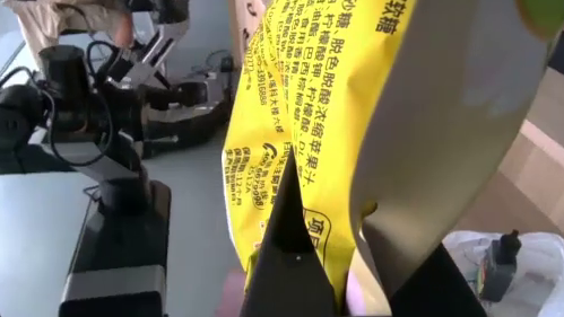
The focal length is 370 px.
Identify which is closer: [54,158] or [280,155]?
[280,155]

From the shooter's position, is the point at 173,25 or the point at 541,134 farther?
the point at 173,25

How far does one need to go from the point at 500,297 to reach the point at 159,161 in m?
1.740

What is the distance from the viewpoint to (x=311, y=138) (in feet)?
0.234

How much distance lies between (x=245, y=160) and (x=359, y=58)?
0.062 m

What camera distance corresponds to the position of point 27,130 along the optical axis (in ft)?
1.743

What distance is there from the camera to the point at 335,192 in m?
0.068

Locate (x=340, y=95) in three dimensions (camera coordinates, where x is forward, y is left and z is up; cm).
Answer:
(6.5, -1.1, 1.1)

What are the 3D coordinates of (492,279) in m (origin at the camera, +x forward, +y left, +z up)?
(0.567, -0.337, -0.194)

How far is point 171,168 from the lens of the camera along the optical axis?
192.3cm

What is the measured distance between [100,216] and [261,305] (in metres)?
0.663

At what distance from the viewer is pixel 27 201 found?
1.830 metres

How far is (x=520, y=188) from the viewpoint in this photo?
800 millimetres

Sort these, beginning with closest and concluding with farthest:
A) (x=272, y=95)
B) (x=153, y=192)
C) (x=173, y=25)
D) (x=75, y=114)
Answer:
(x=272, y=95)
(x=75, y=114)
(x=153, y=192)
(x=173, y=25)

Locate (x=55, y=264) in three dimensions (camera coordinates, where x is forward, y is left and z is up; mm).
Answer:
(1539, 921, -435)

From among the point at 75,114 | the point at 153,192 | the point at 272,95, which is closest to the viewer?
the point at 272,95

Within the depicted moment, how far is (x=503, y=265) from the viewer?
555 mm

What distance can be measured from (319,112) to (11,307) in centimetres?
176.4

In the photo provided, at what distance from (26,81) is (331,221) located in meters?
0.618

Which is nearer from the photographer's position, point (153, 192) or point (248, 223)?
point (248, 223)

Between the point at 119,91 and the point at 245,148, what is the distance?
1.626 ft

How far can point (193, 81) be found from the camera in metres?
2.000

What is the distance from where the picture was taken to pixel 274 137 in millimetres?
109
